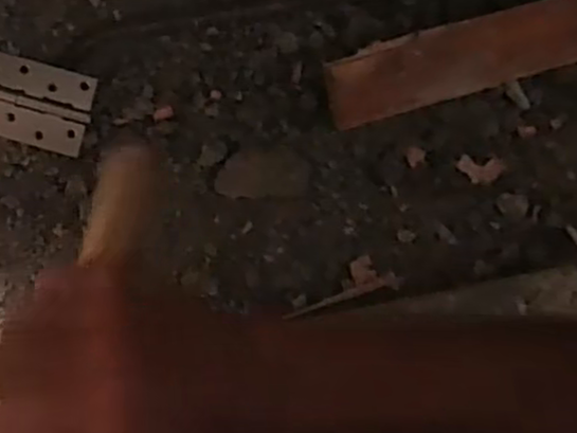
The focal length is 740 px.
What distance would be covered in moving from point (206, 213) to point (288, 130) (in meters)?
0.10

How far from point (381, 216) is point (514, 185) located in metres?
0.13

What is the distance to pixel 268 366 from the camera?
2.119ft

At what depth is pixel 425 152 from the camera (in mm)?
712

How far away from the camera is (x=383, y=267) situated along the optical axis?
2.260 feet

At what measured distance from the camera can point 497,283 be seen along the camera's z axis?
696mm

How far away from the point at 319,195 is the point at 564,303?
0.21 m

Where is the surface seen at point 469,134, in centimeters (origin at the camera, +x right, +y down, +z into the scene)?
(16.3, -7.7, 72.2)

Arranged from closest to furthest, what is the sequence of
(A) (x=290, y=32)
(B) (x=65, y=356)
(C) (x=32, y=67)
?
1. (B) (x=65, y=356)
2. (C) (x=32, y=67)
3. (A) (x=290, y=32)

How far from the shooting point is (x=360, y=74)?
2.102 ft

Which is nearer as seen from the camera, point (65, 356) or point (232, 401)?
point (65, 356)

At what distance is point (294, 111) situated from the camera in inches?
26.22

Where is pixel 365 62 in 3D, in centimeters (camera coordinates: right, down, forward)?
(6.4, -13.1, 63.8)

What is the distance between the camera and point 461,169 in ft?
2.35

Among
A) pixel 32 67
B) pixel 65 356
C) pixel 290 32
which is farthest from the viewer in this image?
pixel 290 32

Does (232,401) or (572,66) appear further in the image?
(572,66)

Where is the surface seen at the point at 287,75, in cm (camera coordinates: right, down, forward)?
(-0.2, -12.6, 66.2)

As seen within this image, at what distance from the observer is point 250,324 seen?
649 mm

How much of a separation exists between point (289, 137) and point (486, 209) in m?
0.19

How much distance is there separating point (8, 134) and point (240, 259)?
22.7 cm

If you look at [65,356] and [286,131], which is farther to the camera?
[286,131]

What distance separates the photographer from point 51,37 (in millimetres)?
604

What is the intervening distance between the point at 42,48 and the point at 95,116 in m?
0.08
